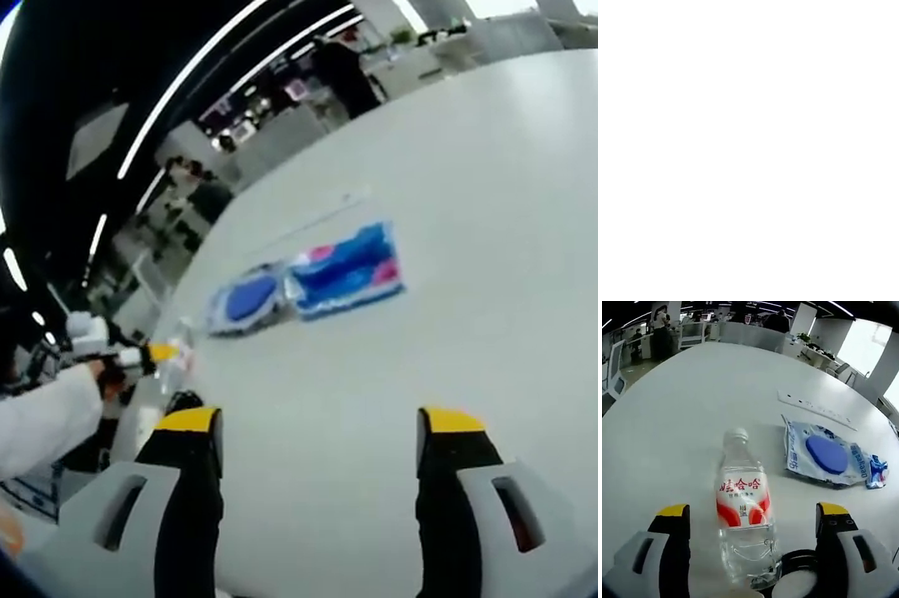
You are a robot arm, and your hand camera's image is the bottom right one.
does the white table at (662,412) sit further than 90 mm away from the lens Yes.
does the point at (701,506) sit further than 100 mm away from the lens Yes.
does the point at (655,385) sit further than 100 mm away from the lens Yes.
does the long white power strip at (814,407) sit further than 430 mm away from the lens No.
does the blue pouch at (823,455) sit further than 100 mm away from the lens Yes.
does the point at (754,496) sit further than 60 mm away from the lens Yes.
